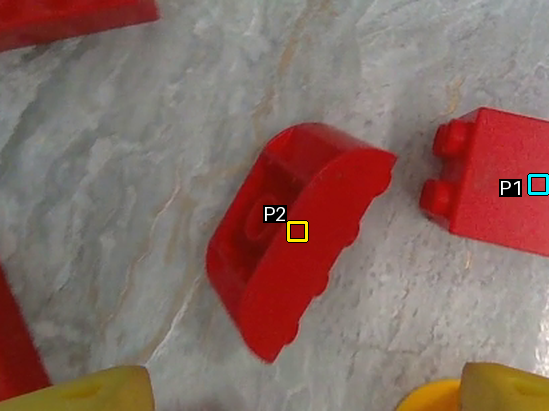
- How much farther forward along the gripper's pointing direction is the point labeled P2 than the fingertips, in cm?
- 4.2 cm.
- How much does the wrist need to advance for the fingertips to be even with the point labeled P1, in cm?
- 4.5 cm.
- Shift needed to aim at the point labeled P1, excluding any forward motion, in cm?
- 5.5 cm to the right, 2.1 cm up.
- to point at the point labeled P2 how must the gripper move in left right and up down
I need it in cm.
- 0.2 cm to the left, 1.0 cm up.
